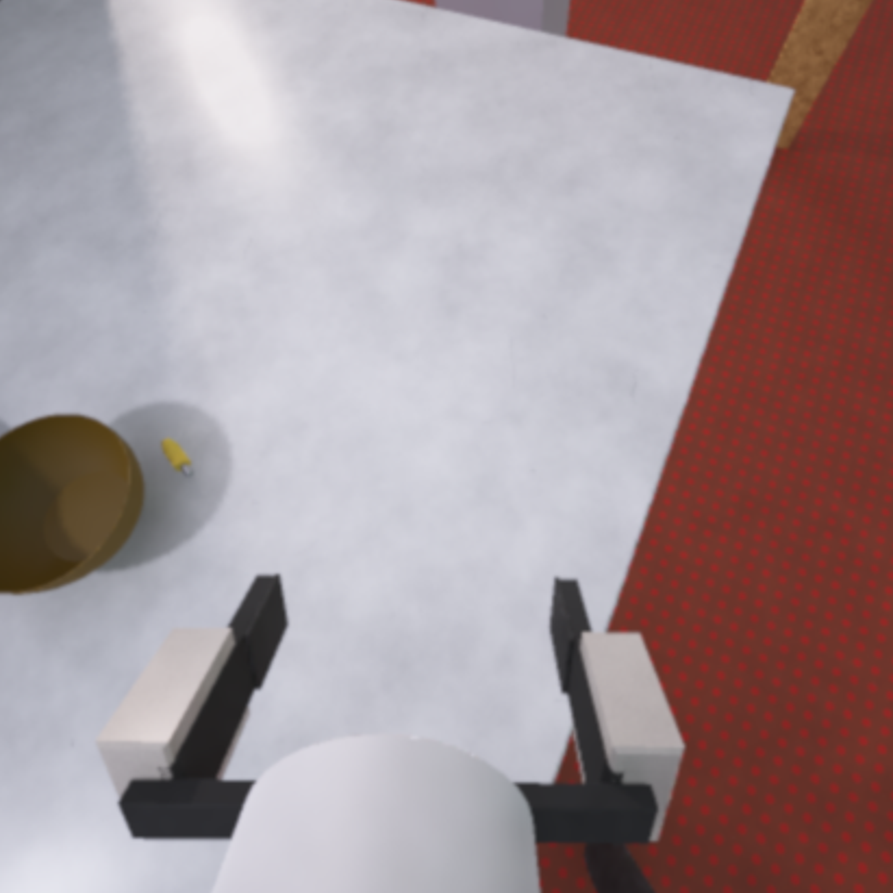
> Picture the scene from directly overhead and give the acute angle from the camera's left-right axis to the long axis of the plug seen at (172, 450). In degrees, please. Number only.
49
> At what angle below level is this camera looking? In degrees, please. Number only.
68
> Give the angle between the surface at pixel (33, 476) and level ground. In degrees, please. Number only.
51
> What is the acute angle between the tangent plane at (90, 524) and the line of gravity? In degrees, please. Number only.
90
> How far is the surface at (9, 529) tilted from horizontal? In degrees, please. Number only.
50
